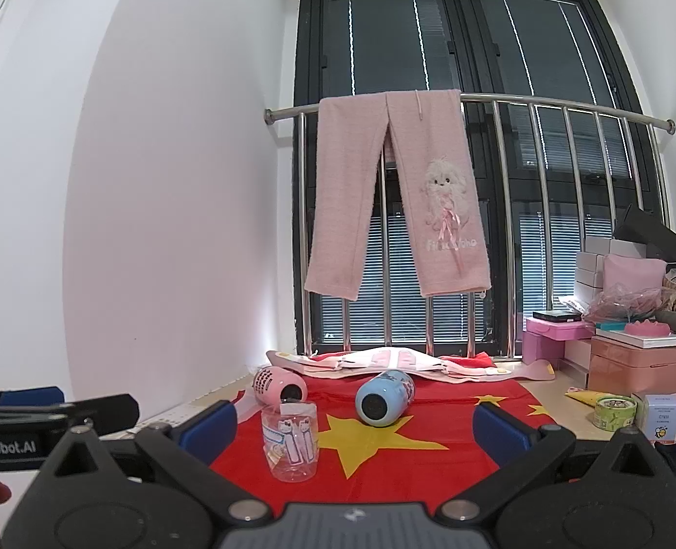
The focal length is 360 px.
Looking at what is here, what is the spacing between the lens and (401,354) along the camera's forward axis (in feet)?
3.32

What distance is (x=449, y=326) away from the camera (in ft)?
3.74

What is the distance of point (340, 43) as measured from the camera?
1.33 metres

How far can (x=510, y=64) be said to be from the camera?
115.8 cm

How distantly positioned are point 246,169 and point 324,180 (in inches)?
9.77

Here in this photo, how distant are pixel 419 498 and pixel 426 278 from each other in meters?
0.73

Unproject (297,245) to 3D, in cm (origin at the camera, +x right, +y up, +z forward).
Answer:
(-14.0, 10.3, 124.9)

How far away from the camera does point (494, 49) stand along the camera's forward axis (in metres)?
1.16

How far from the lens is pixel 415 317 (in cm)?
113.1

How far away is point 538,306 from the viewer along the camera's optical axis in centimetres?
106.7

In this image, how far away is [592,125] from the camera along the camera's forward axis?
1014mm

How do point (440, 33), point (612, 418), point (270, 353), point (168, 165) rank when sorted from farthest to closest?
point (440, 33) > point (270, 353) > point (168, 165) > point (612, 418)

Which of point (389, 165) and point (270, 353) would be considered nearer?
point (270, 353)

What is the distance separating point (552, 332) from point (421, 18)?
137.0 centimetres

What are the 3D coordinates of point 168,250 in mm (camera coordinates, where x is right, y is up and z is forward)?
(-359, 58, 707)

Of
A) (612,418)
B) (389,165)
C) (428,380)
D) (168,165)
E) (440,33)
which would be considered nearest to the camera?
(612,418)

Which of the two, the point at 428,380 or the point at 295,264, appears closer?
the point at 428,380

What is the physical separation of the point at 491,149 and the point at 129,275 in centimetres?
110.8

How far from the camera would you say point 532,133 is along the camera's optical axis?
3.449 feet

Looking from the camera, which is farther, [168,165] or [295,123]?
[295,123]

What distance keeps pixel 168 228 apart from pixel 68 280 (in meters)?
0.29

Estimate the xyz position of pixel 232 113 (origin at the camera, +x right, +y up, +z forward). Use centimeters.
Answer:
(-31.6, 49.0, 97.7)

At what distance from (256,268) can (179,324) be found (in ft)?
1.41
